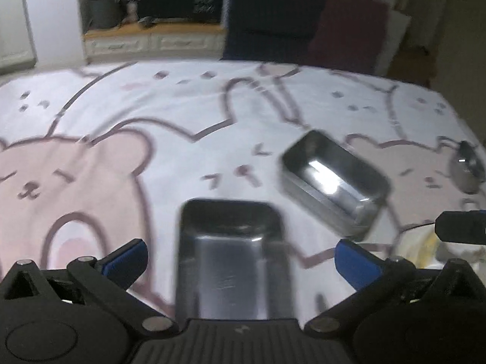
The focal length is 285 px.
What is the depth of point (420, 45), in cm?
253.0
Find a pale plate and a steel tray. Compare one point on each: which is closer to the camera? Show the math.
Pale plate: at (421, 241), depth ≈ 26.4 cm
Steel tray: at (231, 256), depth ≈ 29.6 cm
Depths: 26.4 < 29.6
Answer: pale plate
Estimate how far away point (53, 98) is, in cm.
41.9
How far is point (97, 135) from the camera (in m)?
0.379
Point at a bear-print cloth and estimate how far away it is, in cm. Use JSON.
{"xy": [52, 172], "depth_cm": 32.5}
